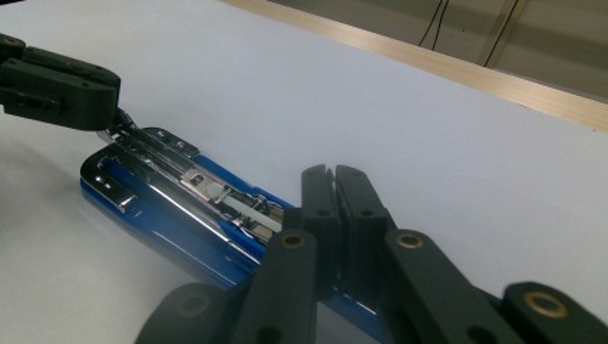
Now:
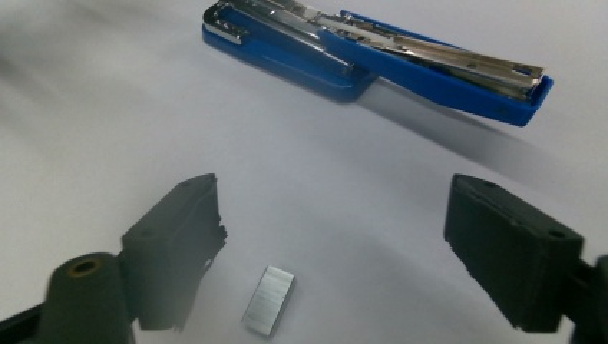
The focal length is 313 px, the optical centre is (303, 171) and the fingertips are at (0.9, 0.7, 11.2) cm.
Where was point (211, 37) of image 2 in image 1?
[90, 194]
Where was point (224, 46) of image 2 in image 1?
[104, 207]
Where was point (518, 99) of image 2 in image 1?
out of view
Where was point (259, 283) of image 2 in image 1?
out of view
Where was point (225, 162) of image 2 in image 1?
out of view
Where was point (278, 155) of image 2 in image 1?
out of view
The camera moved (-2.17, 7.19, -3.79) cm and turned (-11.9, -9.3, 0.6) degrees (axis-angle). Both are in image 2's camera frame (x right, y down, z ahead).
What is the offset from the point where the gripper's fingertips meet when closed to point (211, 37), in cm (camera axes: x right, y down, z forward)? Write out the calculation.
In image 1: (90, 194)
Lens distortion: small
Corrected for the turn = (90, 194) rotated by (11.9, 9.3, -0.6) degrees = (157, 131)
Parallax in y = 131 − 37 = 94 px
Pixels from centre = 131 − 171 = -40 px
Depth = (focal length × move down − pixels from centre × move ahead) ÷ parallax = (313 × 7.19 − (-40) × (-3.79)) ÷ 94 = (2250.47 − 151.6) ÷ 94 = 2098.87 ÷ 94 = 22.3 cm
Right of the camera = (x − centre x) × depth ÷ focal length = (211 − 303) × 22.3 ÷ 313 = -6.6 cm
Down from the camera = (y − centre y) × depth ÷ focal length = (37 − 171) × 22.3 ÷ 313 = -9.5 cm
From the fingertips = (right, down, depth) − fingertips = (-6.6, -9.5, 22.3) − (0.9, 0.7, 11.2) = (-7.5, -10.2, 11.1) cm
Between the fingers? no
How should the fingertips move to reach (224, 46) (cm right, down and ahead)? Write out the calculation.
In image 1: (104, 207)
Lens distortion: small
Corrected for the turn = (104, 207) rotated by (11.9, 9.3, -0.6) degrees = (170, 143)
Parallax in y = 143 − 46 = 97 px
Pixels from centre = 143 − 171 = -28 px
Depth = (focal length × move down − pixels from centre × move ahead) ÷ parallax = (313 × 7.19 − (-28) × (-3.79)) ÷ 97 = (2250.47 − 106.12) ÷ 97 = 2144.35 ÷ 97 = 22.1 cm
Right of the camera = (x − centre x) × depth ÷ focal length = (224 − 303) × 22.1 ÷ 313 = -5.6 cm
Down from the camera = (y − centre y) × depth ÷ focal length = (46 − 171) × 22.1 ÷ 313 = -8.8 cm
From the fingertips = (right, down, depth) − fingertips = (-5.6, -8.8, 22.1) − (0.9, 0.7, 11.2) = (-6.5, -9.5, 10.9) cm
Between the fingers? no
